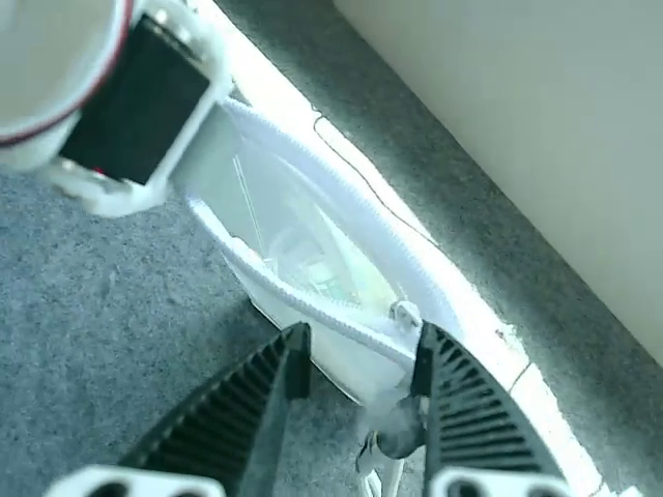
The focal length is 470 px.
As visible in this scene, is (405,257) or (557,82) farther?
(557,82)

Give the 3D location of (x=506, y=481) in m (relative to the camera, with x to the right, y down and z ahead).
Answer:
(0.026, 0.037, 0.074)

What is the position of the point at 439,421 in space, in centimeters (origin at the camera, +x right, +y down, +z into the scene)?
(1.8, 3.3, 9.0)

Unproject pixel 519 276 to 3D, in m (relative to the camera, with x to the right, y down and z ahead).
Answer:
(0.167, 0.026, 0.446)

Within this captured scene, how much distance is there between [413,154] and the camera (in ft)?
1.628

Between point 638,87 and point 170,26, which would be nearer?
point 170,26

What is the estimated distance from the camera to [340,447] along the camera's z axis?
309 millimetres

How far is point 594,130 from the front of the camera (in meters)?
0.404

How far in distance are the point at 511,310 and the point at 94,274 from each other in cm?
33.8

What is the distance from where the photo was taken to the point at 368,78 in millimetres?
544

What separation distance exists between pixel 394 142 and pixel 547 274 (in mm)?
205

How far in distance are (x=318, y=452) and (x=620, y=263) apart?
1.064ft

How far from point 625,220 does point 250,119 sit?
0.380 m

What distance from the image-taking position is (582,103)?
401mm

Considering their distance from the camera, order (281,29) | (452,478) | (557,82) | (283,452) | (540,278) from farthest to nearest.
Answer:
1. (281,29)
2. (540,278)
3. (557,82)
4. (283,452)
5. (452,478)

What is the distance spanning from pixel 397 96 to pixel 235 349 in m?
0.356

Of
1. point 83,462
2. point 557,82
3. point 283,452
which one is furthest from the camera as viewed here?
point 557,82

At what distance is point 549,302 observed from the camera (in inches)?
17.29

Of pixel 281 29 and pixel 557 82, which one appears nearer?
pixel 557 82

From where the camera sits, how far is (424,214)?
452 mm

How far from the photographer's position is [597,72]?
38.1 centimetres

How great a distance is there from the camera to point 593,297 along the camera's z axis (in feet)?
1.511
